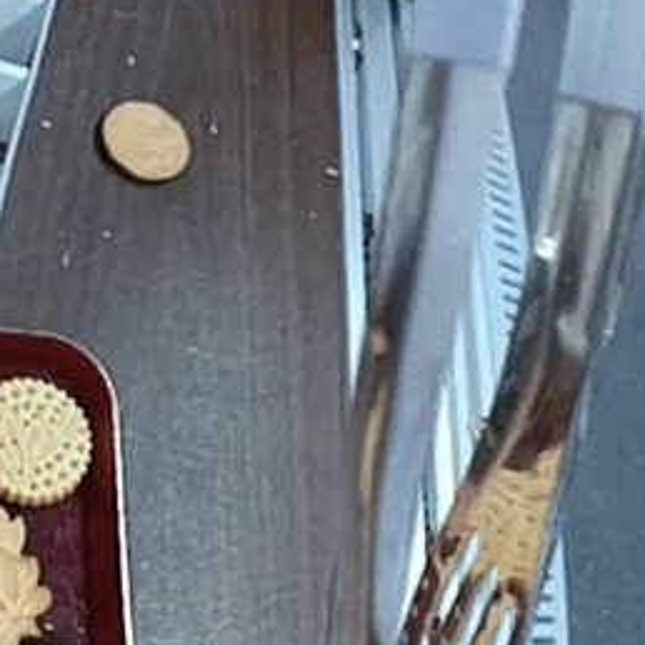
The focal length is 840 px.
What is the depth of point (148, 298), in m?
0.36
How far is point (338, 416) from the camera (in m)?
0.38
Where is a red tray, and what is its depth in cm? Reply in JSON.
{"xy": [76, 533], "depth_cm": 30.1}
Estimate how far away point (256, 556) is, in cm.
33.5
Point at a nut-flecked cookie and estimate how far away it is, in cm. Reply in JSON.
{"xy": [26, 426], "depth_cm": 29.7}
